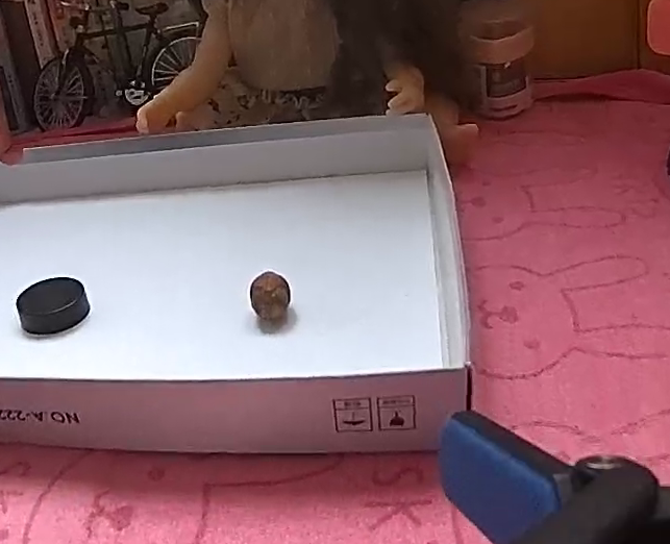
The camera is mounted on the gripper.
Estimate how far from the lens the surface at (112, 87) is. [cm]
Answer: 58.5 cm
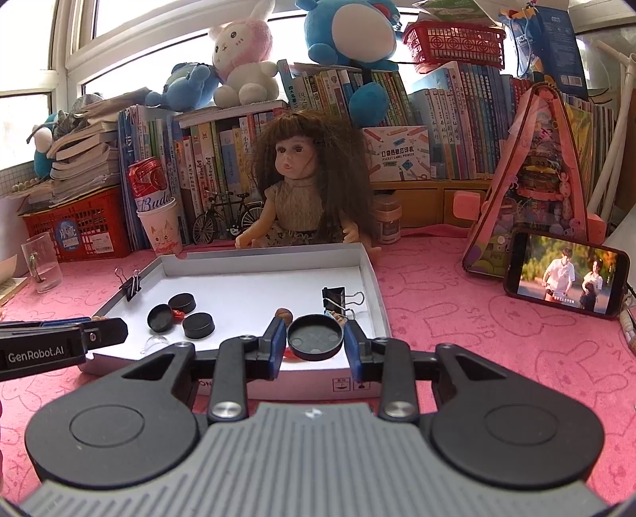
Estimate how far from the lens the surface at (555, 275) is. [cm]
Answer: 25.6 cm
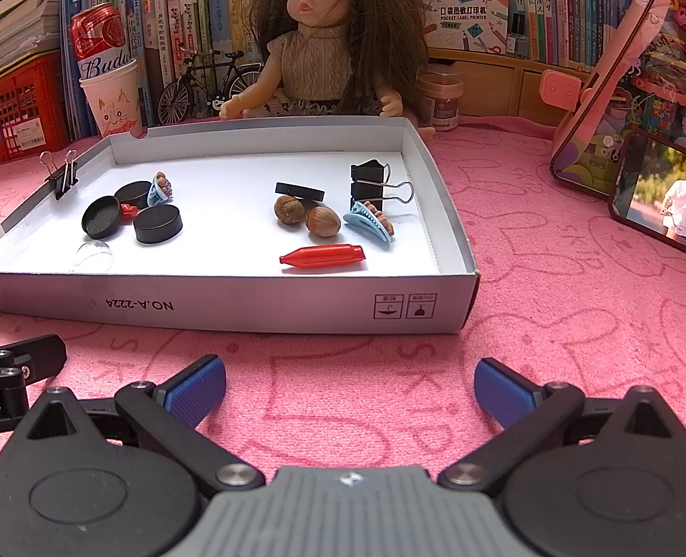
Estimate how far from the lens the surface at (28, 315) is. [cm]
Answer: 17.7 cm
